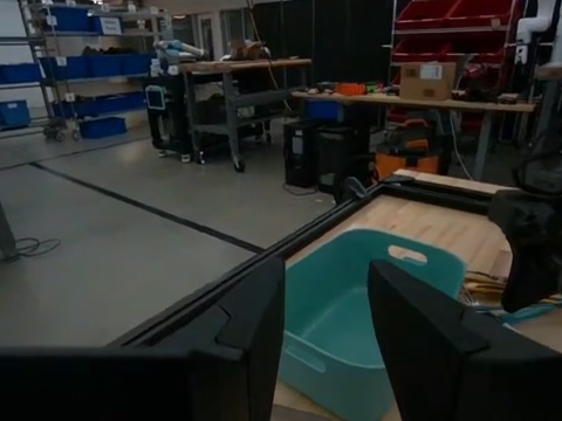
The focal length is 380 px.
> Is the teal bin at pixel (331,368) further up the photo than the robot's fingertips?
no
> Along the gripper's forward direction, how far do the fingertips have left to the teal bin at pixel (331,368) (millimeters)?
145
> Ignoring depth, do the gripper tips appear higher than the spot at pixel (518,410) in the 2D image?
yes
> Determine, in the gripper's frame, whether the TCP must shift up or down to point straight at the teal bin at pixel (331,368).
down
